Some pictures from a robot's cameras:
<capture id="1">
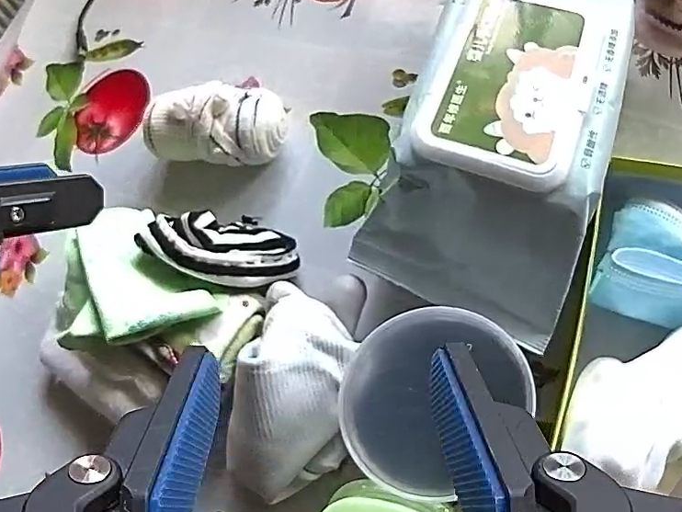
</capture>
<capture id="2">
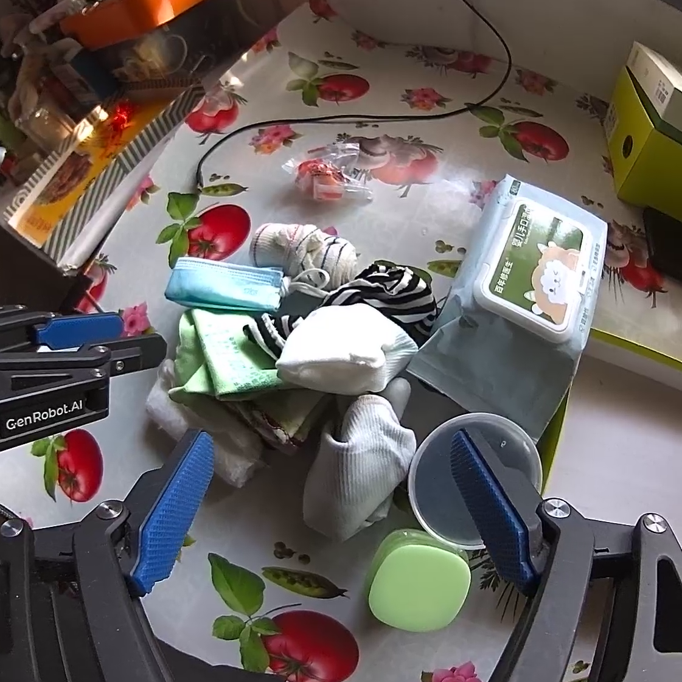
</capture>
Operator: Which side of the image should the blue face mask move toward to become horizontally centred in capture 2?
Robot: Right.
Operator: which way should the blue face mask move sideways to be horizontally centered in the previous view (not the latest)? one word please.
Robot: Left.
